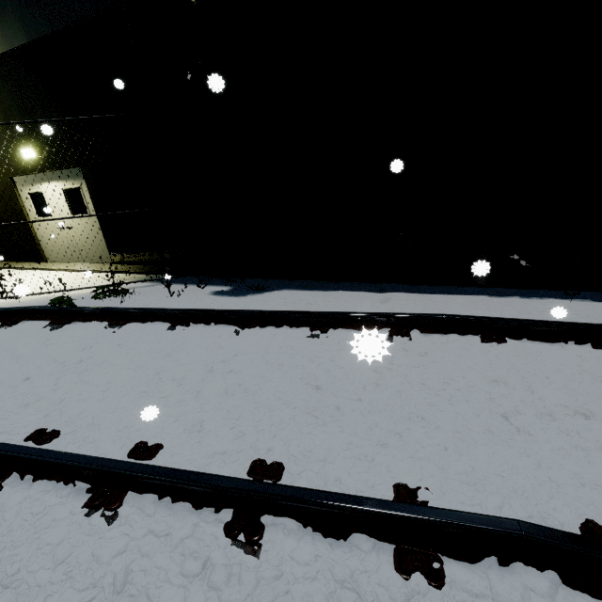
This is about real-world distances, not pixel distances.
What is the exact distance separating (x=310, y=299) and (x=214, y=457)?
2.67 m

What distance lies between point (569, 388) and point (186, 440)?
2808mm

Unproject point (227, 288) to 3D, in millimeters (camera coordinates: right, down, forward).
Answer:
(-1411, -243, 5750)

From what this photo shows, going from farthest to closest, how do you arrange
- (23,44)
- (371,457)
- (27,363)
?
(23,44) > (27,363) > (371,457)

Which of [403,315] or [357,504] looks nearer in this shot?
[357,504]

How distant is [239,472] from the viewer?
1771 mm

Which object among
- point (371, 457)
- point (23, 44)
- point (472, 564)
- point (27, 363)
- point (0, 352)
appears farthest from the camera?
point (23, 44)

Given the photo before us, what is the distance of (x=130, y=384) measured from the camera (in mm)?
2693

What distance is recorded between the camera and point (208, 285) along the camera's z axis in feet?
19.8

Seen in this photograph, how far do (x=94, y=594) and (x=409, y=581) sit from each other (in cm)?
138

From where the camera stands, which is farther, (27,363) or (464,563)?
(27,363)

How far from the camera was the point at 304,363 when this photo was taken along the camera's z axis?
2.80 m

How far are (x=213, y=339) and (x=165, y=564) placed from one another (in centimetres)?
215

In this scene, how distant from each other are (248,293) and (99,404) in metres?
2.67

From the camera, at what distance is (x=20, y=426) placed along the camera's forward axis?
2.27 metres

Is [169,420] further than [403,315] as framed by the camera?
No

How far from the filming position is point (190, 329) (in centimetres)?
363

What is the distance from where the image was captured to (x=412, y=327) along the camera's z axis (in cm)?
319

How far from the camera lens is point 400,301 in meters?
4.02

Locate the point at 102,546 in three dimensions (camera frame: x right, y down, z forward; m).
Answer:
(-0.98, 1.21, 1.48)

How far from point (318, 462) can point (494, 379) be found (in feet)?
5.26

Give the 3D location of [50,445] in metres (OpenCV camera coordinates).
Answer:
(-1.72, 0.99, 2.07)

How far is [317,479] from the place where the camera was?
1695 mm
